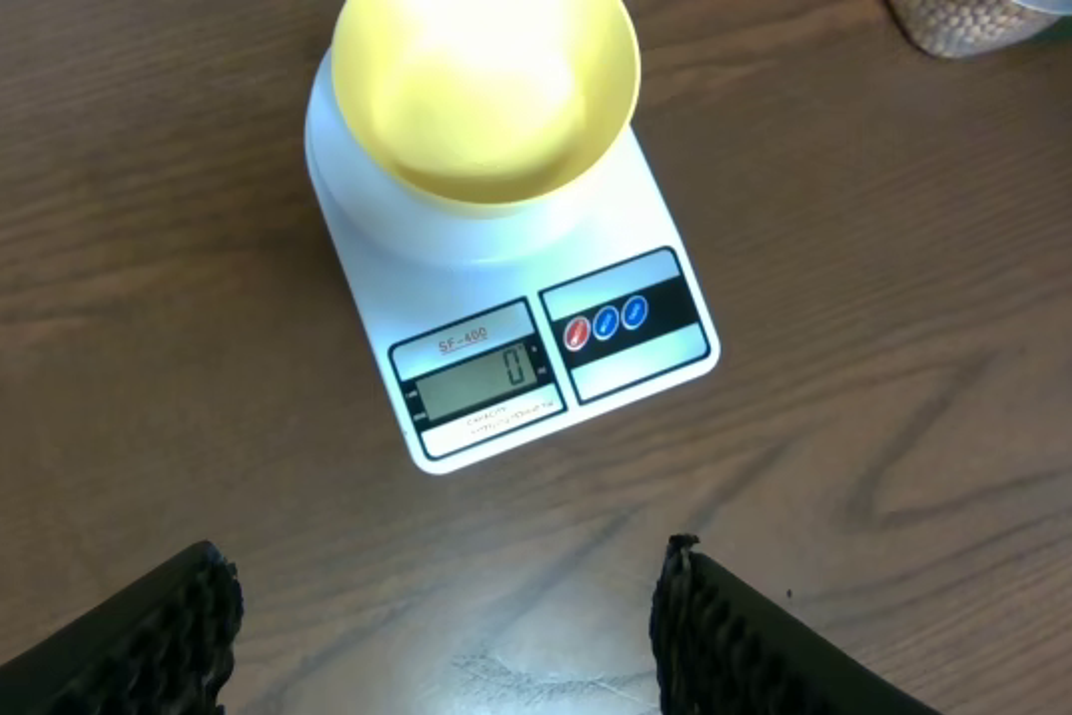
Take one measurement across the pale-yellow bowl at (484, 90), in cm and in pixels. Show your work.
Real size ≈ 11.4 cm
Edges: (338, 101), (635, 101)
Apparent size = 635 - 338 = 297 px
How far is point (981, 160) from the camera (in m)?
0.335
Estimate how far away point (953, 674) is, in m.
0.292
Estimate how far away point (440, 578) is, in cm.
29.5
